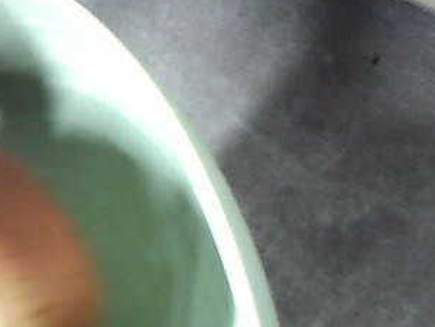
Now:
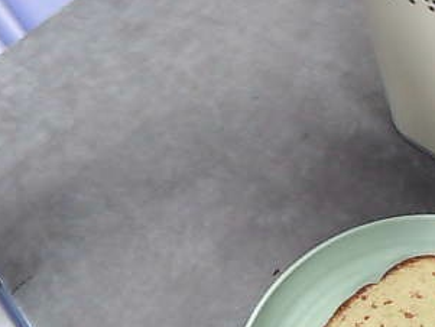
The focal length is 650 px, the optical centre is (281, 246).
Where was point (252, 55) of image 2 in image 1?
out of view
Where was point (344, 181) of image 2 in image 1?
[219, 25]
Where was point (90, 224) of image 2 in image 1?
out of view
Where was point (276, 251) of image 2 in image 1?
hidden
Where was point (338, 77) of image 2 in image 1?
out of view
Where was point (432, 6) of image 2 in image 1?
out of view
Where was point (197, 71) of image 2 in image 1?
out of view
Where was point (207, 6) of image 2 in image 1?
out of view
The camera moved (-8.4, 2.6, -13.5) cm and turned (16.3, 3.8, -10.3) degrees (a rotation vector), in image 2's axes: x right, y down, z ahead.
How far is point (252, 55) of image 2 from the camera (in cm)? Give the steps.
Match in image 1: out of view, so can't triangulate
Depth ≈ 58.0 cm
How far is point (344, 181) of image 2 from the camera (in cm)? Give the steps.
Match in image 1: (219, 25)
Lens distortion: small
Corrected for the turn = (219, 25) rotated by (-16.3, -3.8, 10.3) degrees = (202, 205)
Parallax in x = 202 − 344 = -142 px
Pixels from centre = 202 − 281 = -79 px
Depth = (focal length × move right − pixels from centre × move ahead) ÷ parallax = (650 × (-8.4) − (-79) × (-13.5)) ÷ (-142) = (-5460 − 1066.5) ÷ (-142) = -6526.5 ÷ (-142) = 46.0 cm
